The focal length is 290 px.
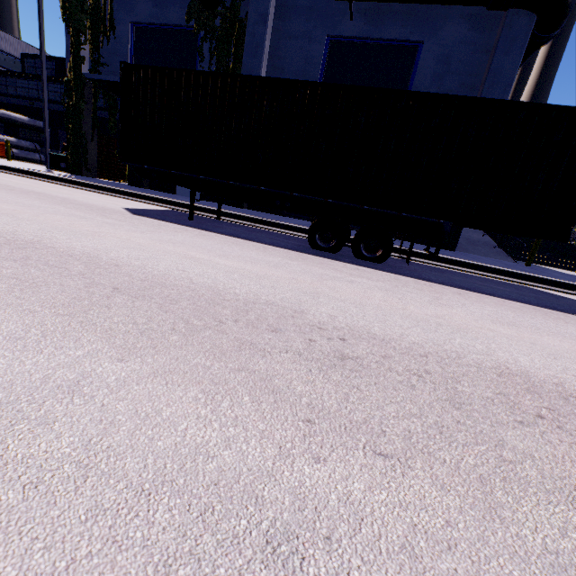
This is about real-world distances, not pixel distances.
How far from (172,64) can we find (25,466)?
18.5m

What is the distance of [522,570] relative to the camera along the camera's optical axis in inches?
35.8

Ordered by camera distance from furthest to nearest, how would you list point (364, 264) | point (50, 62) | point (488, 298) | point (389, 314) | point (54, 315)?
point (50, 62)
point (364, 264)
point (488, 298)
point (389, 314)
point (54, 315)

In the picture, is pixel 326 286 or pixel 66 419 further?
pixel 326 286

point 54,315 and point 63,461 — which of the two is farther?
point 54,315

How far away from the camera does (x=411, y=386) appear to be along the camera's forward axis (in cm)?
183

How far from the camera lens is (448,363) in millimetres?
2262

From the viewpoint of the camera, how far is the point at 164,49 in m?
14.3

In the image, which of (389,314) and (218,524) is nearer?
(218,524)

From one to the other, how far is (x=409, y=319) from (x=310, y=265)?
2.25 m

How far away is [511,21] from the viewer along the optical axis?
10.3m

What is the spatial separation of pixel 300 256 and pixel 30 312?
4327 millimetres

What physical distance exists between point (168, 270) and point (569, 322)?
5.86 m

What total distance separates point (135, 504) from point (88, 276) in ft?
7.59

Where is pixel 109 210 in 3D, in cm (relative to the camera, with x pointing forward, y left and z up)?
(704, 437, 190)

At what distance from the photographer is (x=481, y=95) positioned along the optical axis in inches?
435

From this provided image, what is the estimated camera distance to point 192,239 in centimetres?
529

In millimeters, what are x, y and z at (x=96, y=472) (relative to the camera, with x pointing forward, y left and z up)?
(957, 636, -612)

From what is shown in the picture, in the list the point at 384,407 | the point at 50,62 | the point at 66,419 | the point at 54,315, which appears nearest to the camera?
the point at 66,419

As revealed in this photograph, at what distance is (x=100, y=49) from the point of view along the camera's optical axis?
15.0m

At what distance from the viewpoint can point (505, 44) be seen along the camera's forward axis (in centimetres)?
1052

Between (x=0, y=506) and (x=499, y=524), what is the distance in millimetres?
1616

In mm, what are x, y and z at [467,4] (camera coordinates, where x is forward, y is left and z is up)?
(10055, -6268, 9882)
